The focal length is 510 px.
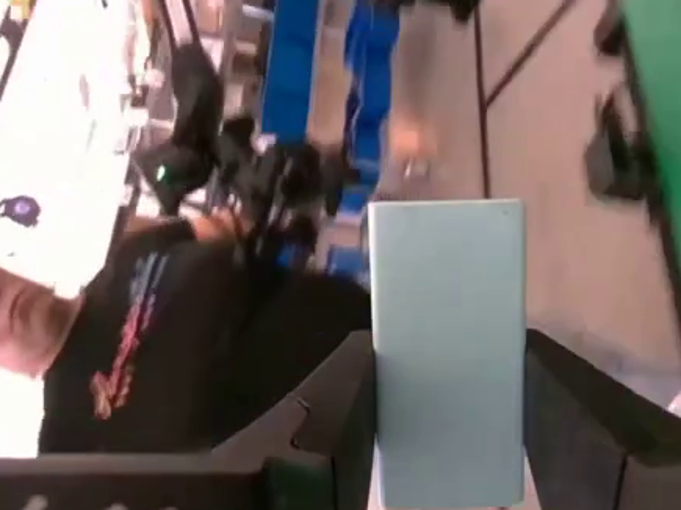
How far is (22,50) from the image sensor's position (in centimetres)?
328.3

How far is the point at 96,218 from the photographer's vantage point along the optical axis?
330.1 centimetres

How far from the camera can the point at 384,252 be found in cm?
9.5

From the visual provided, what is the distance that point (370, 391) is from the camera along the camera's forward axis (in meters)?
0.087

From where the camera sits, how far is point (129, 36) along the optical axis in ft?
11.188

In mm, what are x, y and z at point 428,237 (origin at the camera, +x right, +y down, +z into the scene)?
(17, -3, 95)

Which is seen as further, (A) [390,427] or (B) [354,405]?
(A) [390,427]

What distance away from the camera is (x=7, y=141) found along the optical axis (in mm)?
3234

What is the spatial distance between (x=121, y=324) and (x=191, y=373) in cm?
10.9

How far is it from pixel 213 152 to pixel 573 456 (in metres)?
0.430

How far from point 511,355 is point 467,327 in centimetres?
1.1

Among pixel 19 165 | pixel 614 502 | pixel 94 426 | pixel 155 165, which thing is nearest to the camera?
pixel 614 502

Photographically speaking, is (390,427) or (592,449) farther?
(390,427)

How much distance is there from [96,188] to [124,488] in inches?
143.32

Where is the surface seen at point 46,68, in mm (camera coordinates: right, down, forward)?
(-1820, -1163, 3319)

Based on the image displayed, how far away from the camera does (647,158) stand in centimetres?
34.1

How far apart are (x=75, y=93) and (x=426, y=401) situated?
12.455 feet

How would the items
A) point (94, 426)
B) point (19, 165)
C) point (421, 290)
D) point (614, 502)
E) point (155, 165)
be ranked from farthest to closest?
point (19, 165)
point (94, 426)
point (155, 165)
point (421, 290)
point (614, 502)

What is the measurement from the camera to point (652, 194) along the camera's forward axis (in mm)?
343

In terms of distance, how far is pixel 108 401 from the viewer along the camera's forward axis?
0.610 metres

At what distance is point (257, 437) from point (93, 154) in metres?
3.676

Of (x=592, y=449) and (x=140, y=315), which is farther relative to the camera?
(x=140, y=315)

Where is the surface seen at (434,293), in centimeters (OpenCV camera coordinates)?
(1.8, 0.7, 9.5)
